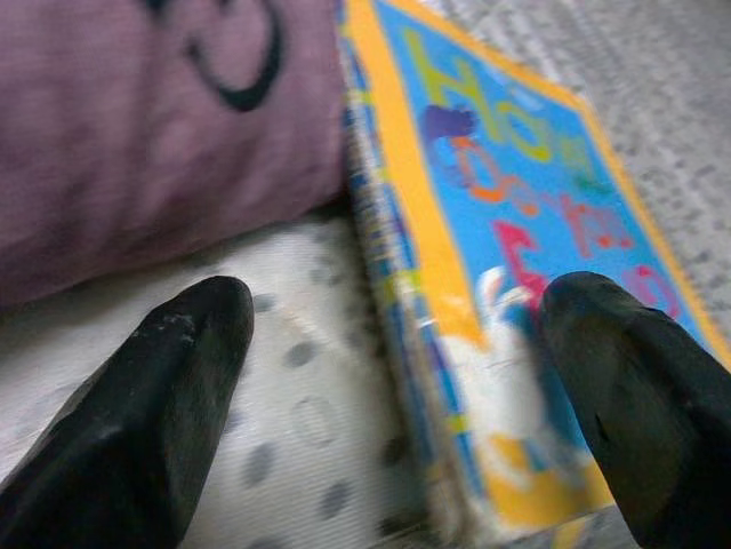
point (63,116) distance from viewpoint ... 0.060m
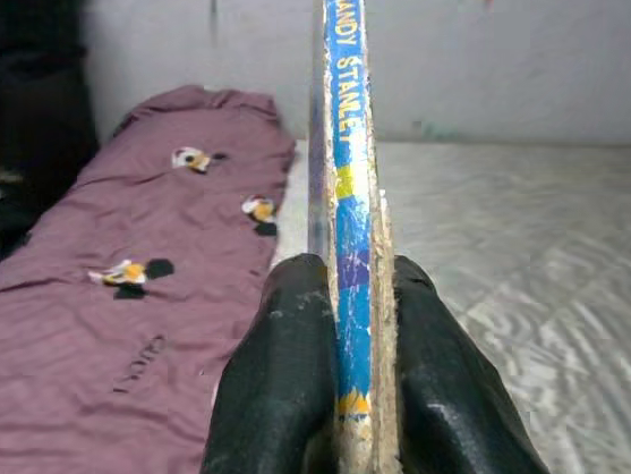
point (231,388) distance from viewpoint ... 0.062m
